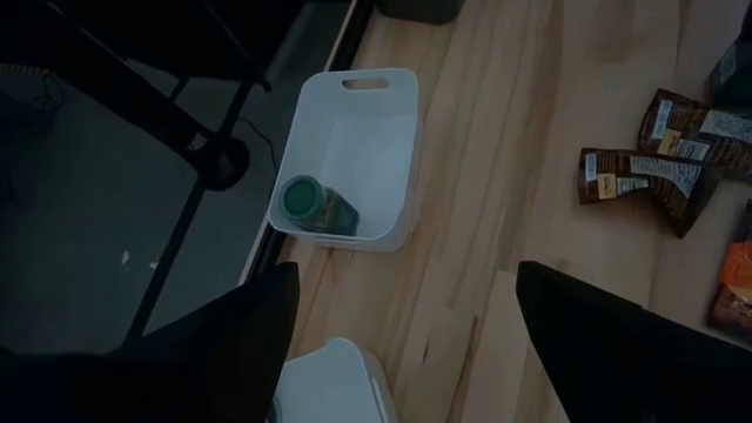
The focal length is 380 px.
(1) Does the end effector need a leftward or rightward shift to align with the lid seen at x=301, y=200? Answer in JSON.
Solution: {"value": "left"}
